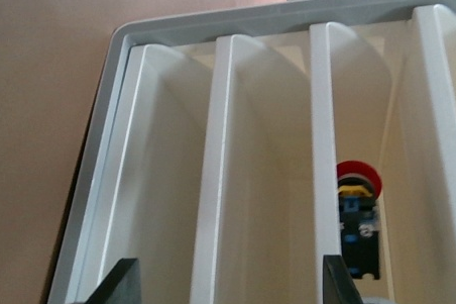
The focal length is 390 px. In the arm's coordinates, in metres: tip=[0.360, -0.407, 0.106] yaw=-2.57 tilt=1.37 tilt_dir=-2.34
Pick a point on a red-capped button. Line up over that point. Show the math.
Red-capped button: pixel (359, 179)
Where the gripper would land: (2, 263)
Offset right in the image ≈ 0.098 m
Offset up in the image ≈ 0.037 m
Image right, in the arm's axes = (cos(yaw), sin(yaw)) = (cos(-2.57), sin(-2.57)) = (-0.841, -0.541)
Image up, in the arm's axes = (-sin(yaw), cos(yaw)) = (0.541, -0.841)
Move = offset right * image right + offset up * image up = 0.098 * (-0.841, -0.541) + 0.037 * (0.541, -0.841) = (-0.062, -0.084) m
Target = tip + move = (0.360, -0.407) + (-0.062, -0.084) = (0.298, -0.491) m
Length of the move = sqrt((-0.062)^2 + (-0.084)^2) = 0.104 m
Already lined up (within 0.02 m)? 0.104 >= 0.02, so no
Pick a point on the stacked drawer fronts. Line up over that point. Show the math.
Stacked drawer fronts: pixel (224, 179)
Where the gripper would land: (2, 263)
Offset right in the image ≈ 0.062 m
Offset up in the image ≈ 0.039 m
Image right, in the arm's axes = (cos(yaw), sin(yaw)) = (cos(-2.57), sin(-2.57)) = (-0.841, -0.541)
Image up, in the arm's axes = (-sin(yaw), cos(yaw)) = (0.541, -0.841)
Move = offset right * image right + offset up * image up = 0.062 * (-0.841, -0.541) + 0.039 * (0.541, -0.841) = (-0.031, -0.066) m
Target = tip + move = (0.360, -0.407) + (-0.031, -0.066) = (0.329, -0.473) m
Length of the move = sqrt((-0.031)^2 + (-0.066)^2) = 0.073 m
Already lined up (within 0.02 m)? 0.073 >= 0.02, so no
